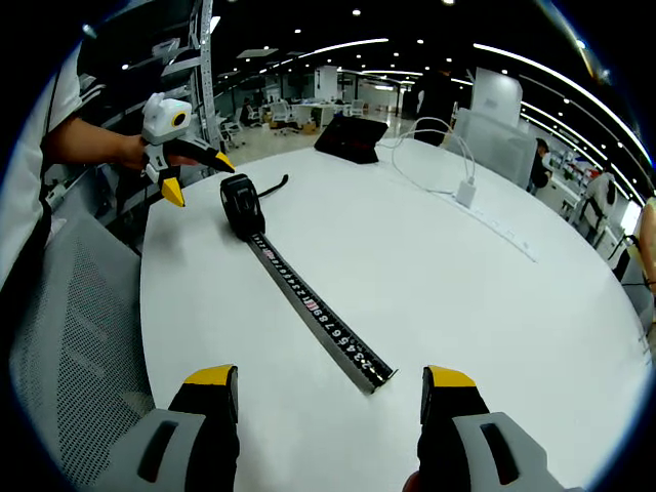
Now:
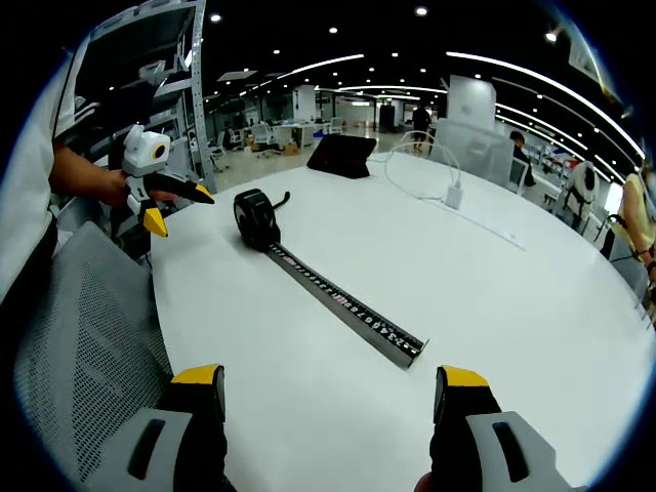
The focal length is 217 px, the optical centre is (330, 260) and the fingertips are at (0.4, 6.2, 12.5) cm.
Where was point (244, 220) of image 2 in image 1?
[228, 207]
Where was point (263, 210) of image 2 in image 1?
[245, 198]
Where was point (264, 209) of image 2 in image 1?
[246, 197]
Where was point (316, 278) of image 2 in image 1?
[291, 276]
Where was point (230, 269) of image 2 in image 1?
[212, 258]
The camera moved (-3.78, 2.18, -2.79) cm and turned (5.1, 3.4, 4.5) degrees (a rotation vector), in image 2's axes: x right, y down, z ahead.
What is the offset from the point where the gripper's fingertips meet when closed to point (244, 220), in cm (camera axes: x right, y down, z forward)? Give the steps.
Match in image 1: (228, 207)
Lens distortion: too large to triangulate
Estimated depth ≈ 31.2 cm
Right of the camera ≈ -13.3 cm
Down from the camera ≈ -6.1 cm
Offset = (right, down, depth) - fingertips = (-13.3, -6.1, 31.2) - (0.4, 6.2, 12.5) = (-13.7, -12.3, 18.7) cm
Would the fingertips close on that exact spot? no
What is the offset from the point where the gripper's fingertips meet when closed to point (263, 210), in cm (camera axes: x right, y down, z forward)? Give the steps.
Match in image 1: (245, 198)
Lens distortion: too large to triangulate
Estimated depth ≈ 29.7 cm
Right of the camera ≈ -9.7 cm
Down from the camera ≈ -7.2 cm
Offset = (right, down, depth) - fingertips = (-9.7, -7.2, 29.7) - (0.4, 6.2, 12.5) = (-10.1, -13.4, 17.2) cm
Would the fingertips close on that exact spot? no
